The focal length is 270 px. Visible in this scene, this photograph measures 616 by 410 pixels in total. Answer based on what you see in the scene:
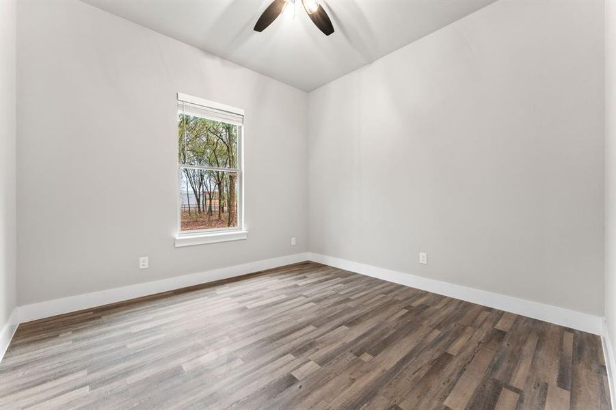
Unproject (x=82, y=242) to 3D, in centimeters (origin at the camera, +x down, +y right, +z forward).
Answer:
(35, -210, 247)

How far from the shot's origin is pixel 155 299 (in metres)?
2.69

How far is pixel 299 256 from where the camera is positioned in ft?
14.0

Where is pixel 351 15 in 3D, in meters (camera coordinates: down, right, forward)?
(-1.87, 0.43, 2.62)

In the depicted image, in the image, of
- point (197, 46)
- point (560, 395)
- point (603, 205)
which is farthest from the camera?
point (197, 46)

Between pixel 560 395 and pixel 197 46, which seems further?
pixel 197 46

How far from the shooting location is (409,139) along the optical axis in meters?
3.12

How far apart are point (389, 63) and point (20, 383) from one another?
4.20 metres

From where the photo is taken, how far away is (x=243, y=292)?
9.49 ft

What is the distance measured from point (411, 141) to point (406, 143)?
0.06 m

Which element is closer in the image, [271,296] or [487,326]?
[487,326]

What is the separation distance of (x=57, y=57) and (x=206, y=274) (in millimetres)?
2526

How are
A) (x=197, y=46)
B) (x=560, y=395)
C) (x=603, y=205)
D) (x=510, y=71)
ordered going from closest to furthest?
(x=560, y=395), (x=603, y=205), (x=510, y=71), (x=197, y=46)

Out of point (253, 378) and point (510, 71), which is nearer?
point (253, 378)

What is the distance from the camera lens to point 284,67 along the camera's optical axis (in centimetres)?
363

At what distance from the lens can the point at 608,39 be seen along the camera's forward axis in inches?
73.4

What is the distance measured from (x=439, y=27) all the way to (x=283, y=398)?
355cm

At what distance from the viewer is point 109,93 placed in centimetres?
261

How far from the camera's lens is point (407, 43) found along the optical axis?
308 centimetres

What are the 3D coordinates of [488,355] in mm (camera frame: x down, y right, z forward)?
(983, 1177, 1732)

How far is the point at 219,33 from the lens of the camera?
2.89m

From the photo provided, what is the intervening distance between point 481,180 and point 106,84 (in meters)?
3.76

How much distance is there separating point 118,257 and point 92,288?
1.07 ft
